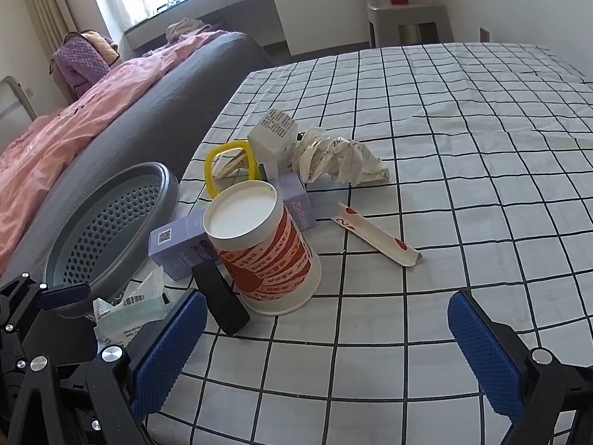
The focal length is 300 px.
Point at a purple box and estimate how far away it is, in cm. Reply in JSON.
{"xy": [288, 185], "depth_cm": 25.0}
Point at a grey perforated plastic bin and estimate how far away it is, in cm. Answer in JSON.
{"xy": [100, 247], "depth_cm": 42.0}
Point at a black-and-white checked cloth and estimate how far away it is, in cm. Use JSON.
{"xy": [530, 192], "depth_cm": 24.0}
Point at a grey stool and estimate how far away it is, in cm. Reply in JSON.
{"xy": [426, 13], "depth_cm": 86.8}
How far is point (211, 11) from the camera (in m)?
1.869
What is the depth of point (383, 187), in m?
0.287
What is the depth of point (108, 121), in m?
0.585
